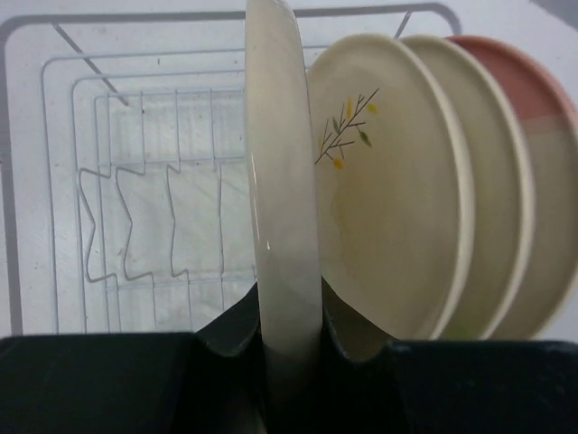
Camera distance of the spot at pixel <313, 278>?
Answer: 8.7 cm.
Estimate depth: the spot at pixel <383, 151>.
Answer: 18.9 cm.
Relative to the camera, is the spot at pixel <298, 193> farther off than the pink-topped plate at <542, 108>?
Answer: No.
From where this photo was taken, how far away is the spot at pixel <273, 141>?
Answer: 8.6 cm.
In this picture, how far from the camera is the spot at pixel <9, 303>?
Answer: 31.9 cm.
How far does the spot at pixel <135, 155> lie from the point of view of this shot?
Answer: 33.4 cm.
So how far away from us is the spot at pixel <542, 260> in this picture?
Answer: 16.2 cm.
